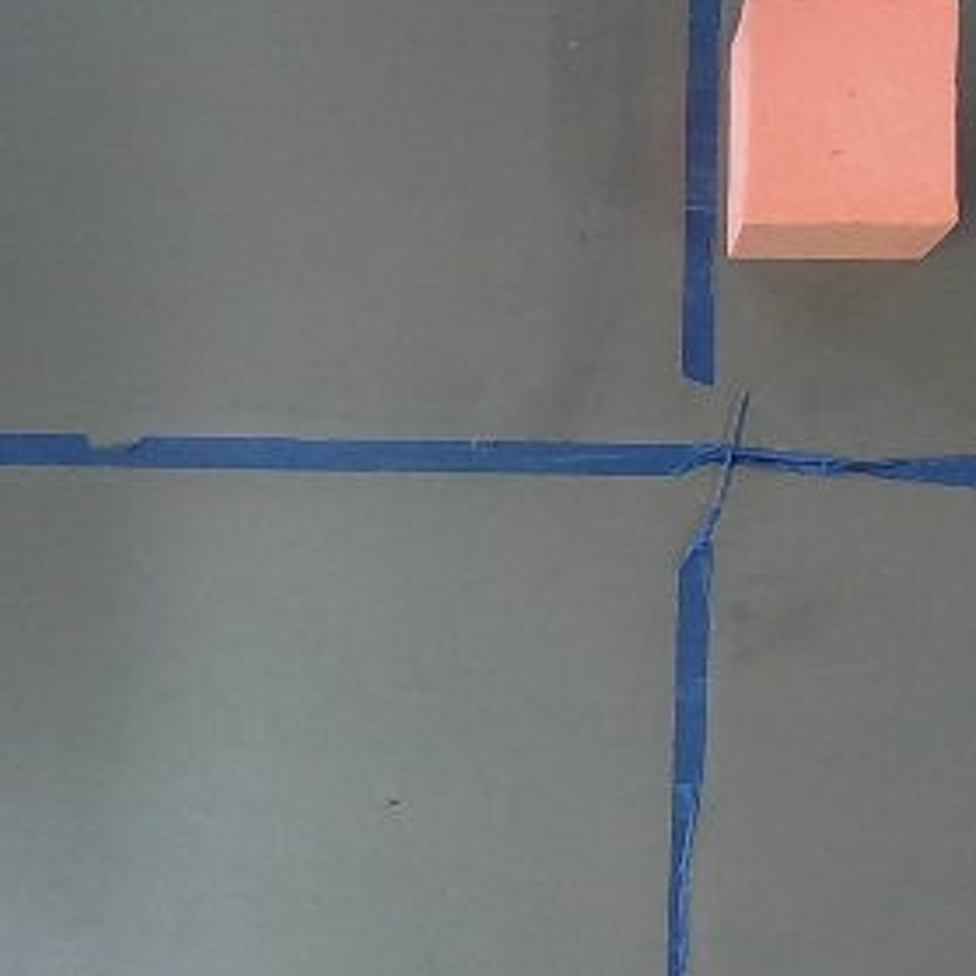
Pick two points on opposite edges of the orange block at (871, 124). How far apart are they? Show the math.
Physical size ≈ 5.8 cm
Endpoints: (732, 124), (953, 124)
Apparent size = 953 - 732 = 221 px
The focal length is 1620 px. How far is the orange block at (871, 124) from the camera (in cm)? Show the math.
Distance = focal length · physical size / apparent size = 1620 · 5.8 / 221 = 42.5 cm
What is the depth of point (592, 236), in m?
0.492
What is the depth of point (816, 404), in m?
0.495
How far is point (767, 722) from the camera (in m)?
0.502
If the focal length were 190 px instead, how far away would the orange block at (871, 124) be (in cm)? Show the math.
Distance = focal length · physical size / apparent size = 190 · 5.8 / 221 = 5.0 cm
